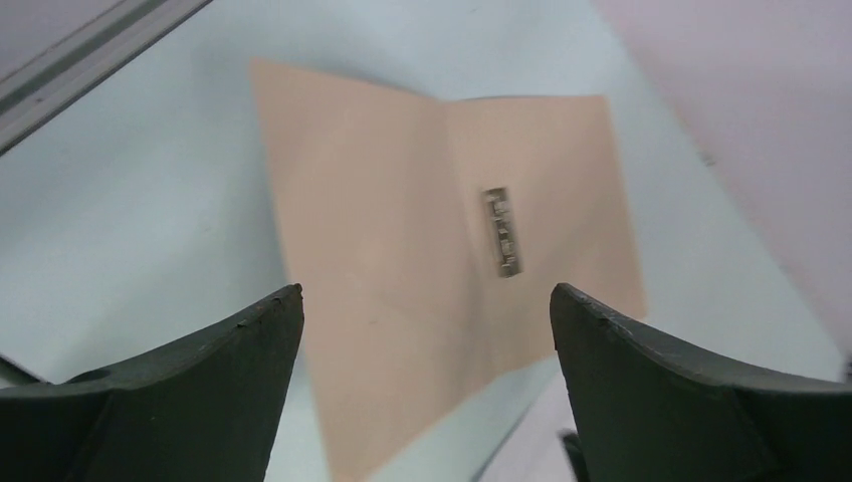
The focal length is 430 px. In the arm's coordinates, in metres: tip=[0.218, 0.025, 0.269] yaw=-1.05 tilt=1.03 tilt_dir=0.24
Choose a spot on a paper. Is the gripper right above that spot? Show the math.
Paper: pixel (389, 158)
Spot straight below the gripper: (303, 290)
Gap right in the image ≈ 0.080 m
Gap up in the image ≈ 0.132 m
Image right, in the arm's axes = (cos(yaw), sin(yaw)) = (cos(-1.05), sin(-1.05)) = (0.498, -0.867)
Image up, in the arm's axes = (-sin(yaw), cos(yaw)) = (0.867, 0.498)
Move = gap right · image right + gap up · image up = 0.080 · (0.498, -0.867) + 0.132 · (0.867, 0.498) = (0.154, -0.004) m
Goal = tip + move = (0.218, 0.025) + (0.154, -0.004) = (0.372, 0.021) m
Distance to move = √(0.154² + (-0.004)²) = 0.154 m
Lined up (within 0.02 m)? 0.154 ≥ 0.02, so no
